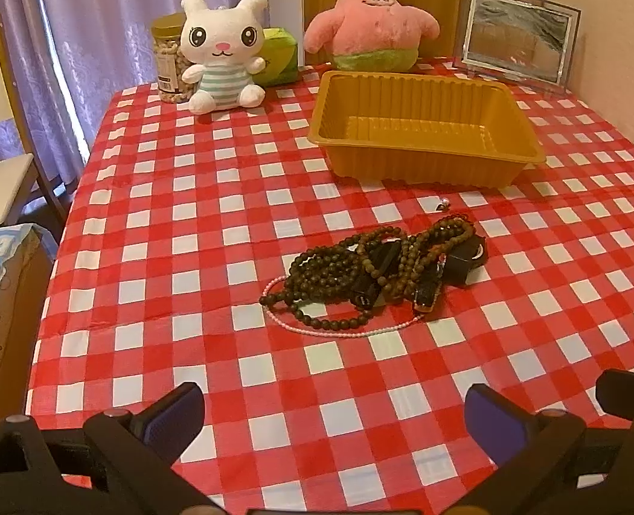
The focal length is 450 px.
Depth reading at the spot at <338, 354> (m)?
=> 0.36 m.
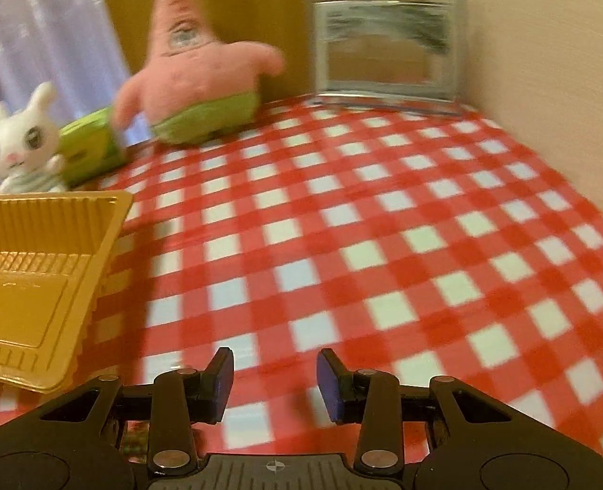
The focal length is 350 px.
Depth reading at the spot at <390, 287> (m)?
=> 0.25 m.
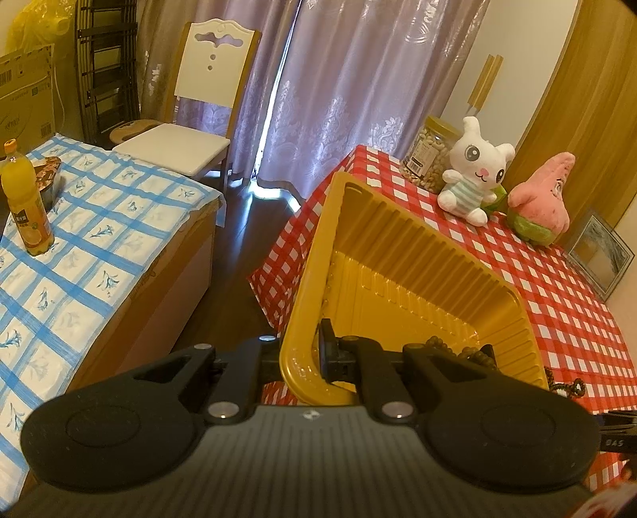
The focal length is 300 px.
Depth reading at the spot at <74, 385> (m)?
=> 0.35 m.
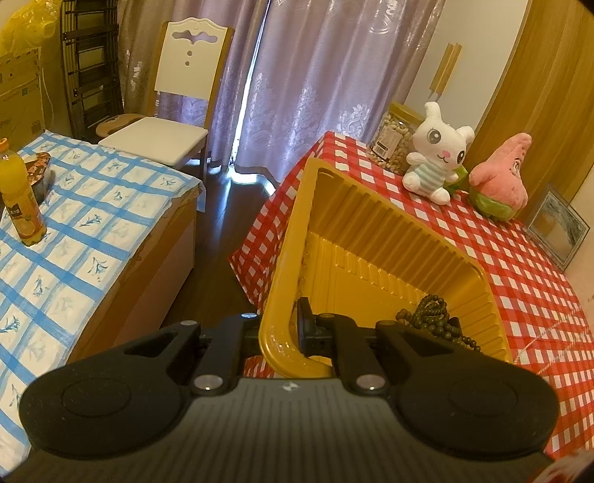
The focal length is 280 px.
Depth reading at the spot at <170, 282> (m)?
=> 0.88 m.
